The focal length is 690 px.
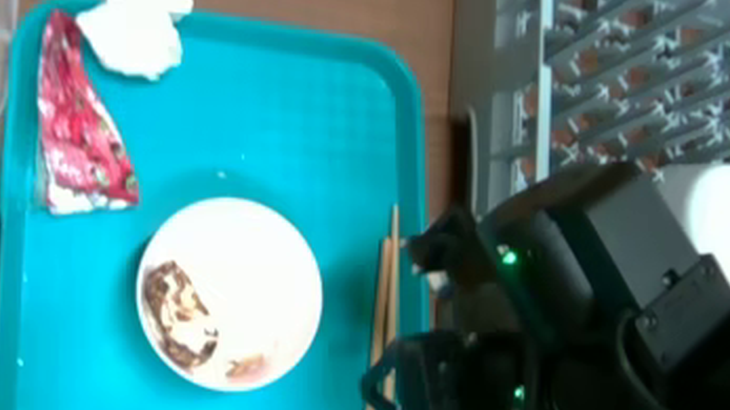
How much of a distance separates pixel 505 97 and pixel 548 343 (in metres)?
0.261

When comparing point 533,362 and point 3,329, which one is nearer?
point 533,362

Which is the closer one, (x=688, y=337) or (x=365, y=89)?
(x=688, y=337)

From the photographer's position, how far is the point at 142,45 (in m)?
0.452

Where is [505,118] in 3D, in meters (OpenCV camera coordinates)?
(0.100, -0.061, 0.526)

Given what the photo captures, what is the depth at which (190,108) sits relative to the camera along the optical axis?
48.5cm

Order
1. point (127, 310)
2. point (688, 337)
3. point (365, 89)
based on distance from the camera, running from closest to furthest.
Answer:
point (688, 337), point (127, 310), point (365, 89)

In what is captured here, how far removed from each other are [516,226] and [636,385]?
0.076 meters

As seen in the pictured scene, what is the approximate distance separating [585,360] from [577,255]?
0.164 ft

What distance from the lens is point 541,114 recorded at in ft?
1.615

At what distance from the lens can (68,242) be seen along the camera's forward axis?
42.6cm

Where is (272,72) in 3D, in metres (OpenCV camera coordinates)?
(-0.071, -0.098, 0.520)

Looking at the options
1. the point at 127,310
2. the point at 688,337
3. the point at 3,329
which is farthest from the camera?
the point at 127,310

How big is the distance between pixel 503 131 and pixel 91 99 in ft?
0.960

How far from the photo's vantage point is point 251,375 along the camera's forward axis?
431 mm

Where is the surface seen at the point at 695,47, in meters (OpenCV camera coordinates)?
(0.289, -0.137, 0.671)

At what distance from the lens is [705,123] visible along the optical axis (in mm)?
648

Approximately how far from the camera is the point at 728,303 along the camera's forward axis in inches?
11.38

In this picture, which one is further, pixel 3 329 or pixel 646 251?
pixel 3 329

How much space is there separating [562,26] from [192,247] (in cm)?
39.1

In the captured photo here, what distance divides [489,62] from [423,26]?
0.072 meters

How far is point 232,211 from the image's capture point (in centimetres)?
44.0

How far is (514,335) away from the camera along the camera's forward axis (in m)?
0.356
